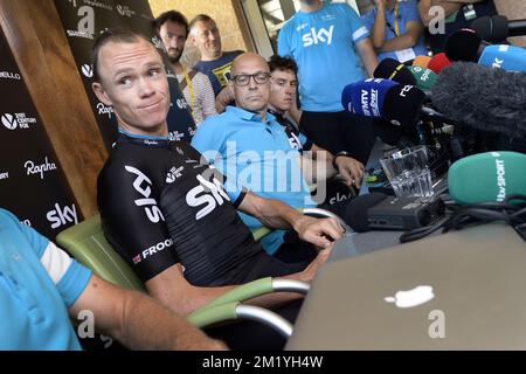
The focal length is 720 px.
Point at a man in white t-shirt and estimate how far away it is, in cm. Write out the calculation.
Position in the image: (186, 75)
Endpoints: (165, 12), (206, 117)
Size in the image = sqrt((206 - 165)^2 + (117 - 12)^2) = 113 px
Actual size ≈ 57.1 cm
Distance from the camera = focal length * actual size / size in the image = 720 * 57.1 / 113 = 363.8 cm
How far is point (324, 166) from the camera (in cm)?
276.2
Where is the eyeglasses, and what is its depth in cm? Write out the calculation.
Position in the image: (248, 76)
Endpoints: (233, 80), (269, 76)
Size in the image = sqrt((269 - 233)^2 + (80 - 76)^2) = 36 px
Actual size ≈ 13.5 cm
Distance from the camera = focal length * actual size / size in the image = 720 * 13.5 / 36 = 270.0 cm
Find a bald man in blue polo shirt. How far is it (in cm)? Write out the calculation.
Position in the image: (260, 149)
Endpoints: (234, 60), (299, 258)
Size in the image = sqrt((299 - 234)^2 + (258 - 60)^2) = 208 px
Actual size ≈ 73.3 cm
Distance from the camera = focal length * actual size / size in the image = 720 * 73.3 / 208 = 253.7 cm
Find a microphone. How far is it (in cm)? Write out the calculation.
Position in the image: (390, 212)
Endpoints: (345, 214), (443, 210)
Size in the image = sqrt((443 - 345)^2 + (214 - 210)^2) = 98 px
Actual size ≈ 21.9 cm
Distance from the camera = focal length * actual size / size in the image = 720 * 21.9 / 98 = 160.9 cm
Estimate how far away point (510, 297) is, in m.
1.19
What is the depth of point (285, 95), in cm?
295.0
